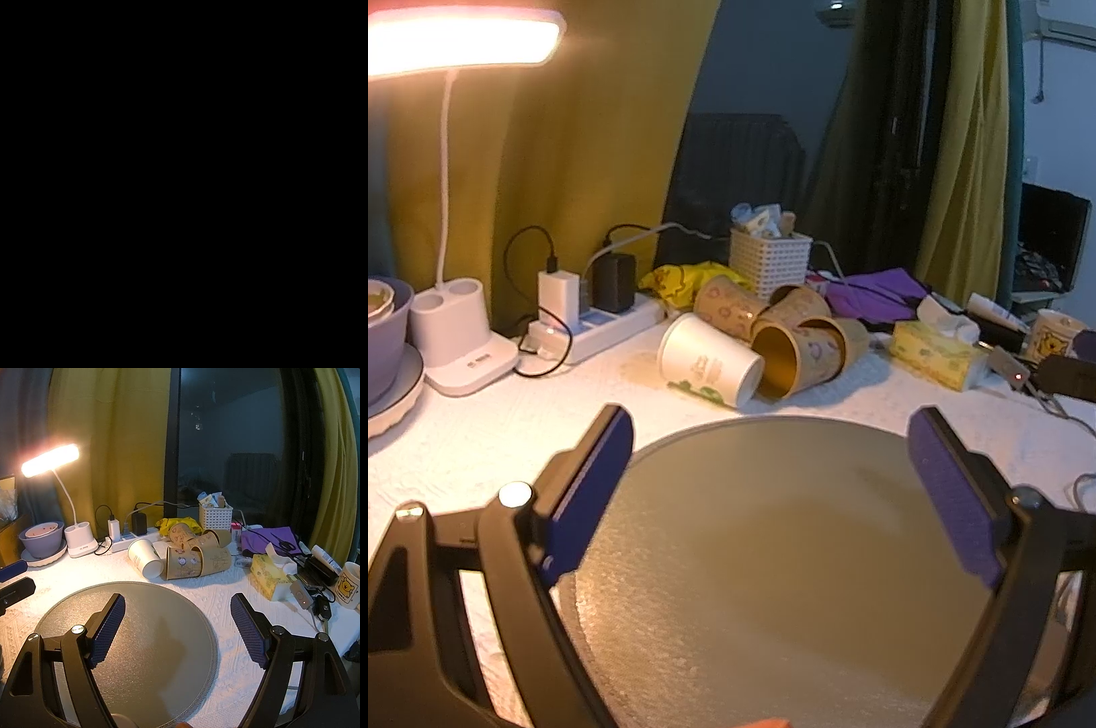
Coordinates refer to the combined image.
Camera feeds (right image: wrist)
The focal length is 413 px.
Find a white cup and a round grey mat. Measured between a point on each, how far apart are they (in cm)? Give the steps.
White cup: pixel (711, 361), depth ≈ 34.8 cm
Round grey mat: pixel (782, 540), depth ≈ 22.0 cm
Offset in the image plane ≈ 11.0 cm
Depth offset = 34.8 - 22.0 = 12.8 cm
Total distance = √(offset in the image plane² + depth offset²) = √(11.0² + 12.8²) = 16.9 cm
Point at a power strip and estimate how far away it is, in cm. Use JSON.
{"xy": [597, 326], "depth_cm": 42.0}
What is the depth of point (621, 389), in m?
0.361
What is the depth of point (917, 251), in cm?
115.2
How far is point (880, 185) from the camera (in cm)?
113.7
